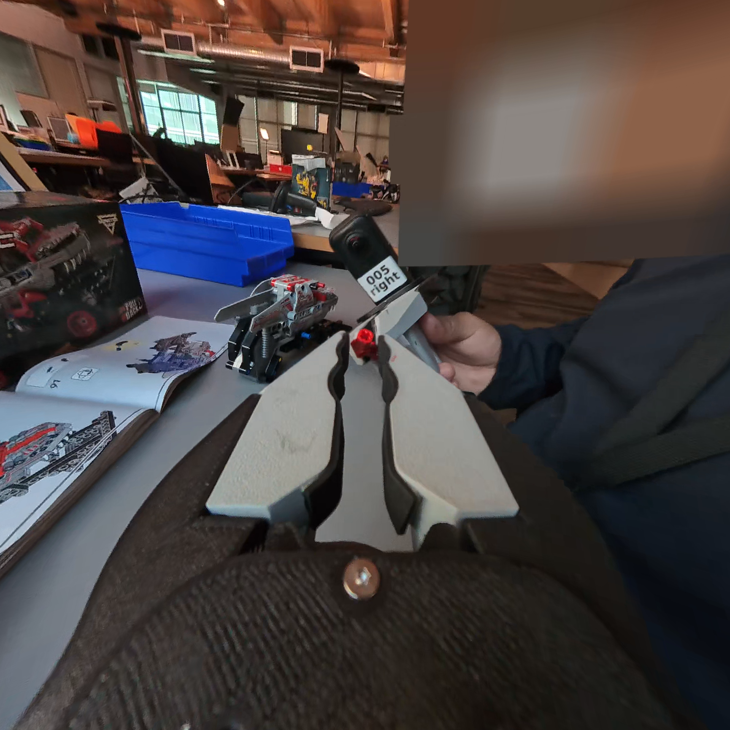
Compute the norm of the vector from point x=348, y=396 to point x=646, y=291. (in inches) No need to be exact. 10 inches.
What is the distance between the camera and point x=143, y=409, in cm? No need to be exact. 25 centimeters.
